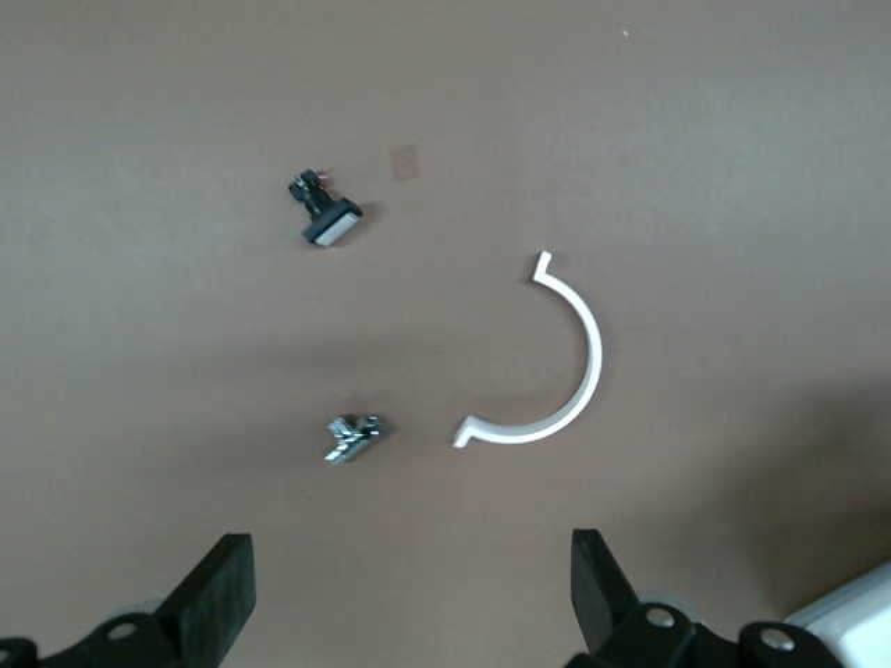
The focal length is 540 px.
How far from the tips of my gripper is the white curved strip? Give it in centimeters. A rough figure will do. Leave out the unit. 33
